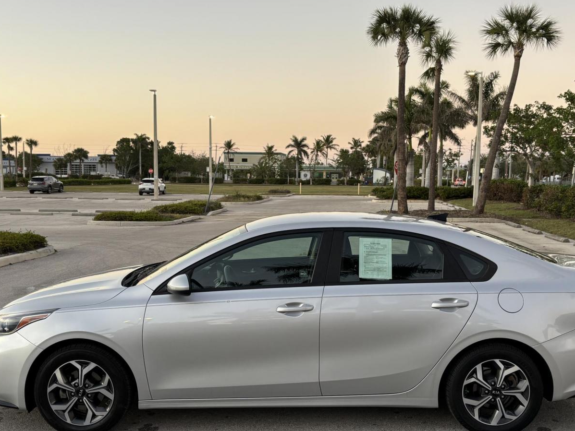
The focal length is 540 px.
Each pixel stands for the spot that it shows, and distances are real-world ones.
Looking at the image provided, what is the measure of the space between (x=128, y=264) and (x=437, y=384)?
28.6 feet

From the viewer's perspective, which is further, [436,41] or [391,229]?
[436,41]

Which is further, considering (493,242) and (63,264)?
(63,264)

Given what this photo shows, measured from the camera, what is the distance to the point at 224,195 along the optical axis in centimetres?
4634

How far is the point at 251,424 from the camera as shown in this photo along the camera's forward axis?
3.97 metres

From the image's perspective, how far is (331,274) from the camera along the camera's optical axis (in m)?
3.75

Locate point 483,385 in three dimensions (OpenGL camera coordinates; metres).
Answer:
(1.34, -1.17, -3.63)

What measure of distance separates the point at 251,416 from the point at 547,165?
247ft

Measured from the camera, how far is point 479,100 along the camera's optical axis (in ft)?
91.7

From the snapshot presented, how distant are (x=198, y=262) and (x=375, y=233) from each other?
129cm

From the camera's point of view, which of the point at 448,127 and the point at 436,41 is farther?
the point at 448,127

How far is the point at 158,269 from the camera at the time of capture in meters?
4.16

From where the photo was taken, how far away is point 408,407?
13.0ft

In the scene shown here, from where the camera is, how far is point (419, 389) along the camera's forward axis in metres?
3.68

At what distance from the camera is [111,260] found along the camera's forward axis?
11850 millimetres

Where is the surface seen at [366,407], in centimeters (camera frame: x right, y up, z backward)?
(63, -153, -422)

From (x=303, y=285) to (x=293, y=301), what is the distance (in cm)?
15

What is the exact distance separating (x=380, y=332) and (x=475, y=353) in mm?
660

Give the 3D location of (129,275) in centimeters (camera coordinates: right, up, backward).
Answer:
(-130, -50, -447)

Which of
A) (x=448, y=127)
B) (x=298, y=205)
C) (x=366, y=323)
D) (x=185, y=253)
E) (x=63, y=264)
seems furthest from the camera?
(x=448, y=127)

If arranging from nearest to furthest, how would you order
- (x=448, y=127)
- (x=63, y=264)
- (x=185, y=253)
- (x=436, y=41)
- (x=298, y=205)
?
(x=185, y=253) → (x=63, y=264) → (x=436, y=41) → (x=298, y=205) → (x=448, y=127)

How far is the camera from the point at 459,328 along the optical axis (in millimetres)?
3585

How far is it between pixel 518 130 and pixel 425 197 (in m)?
8.62
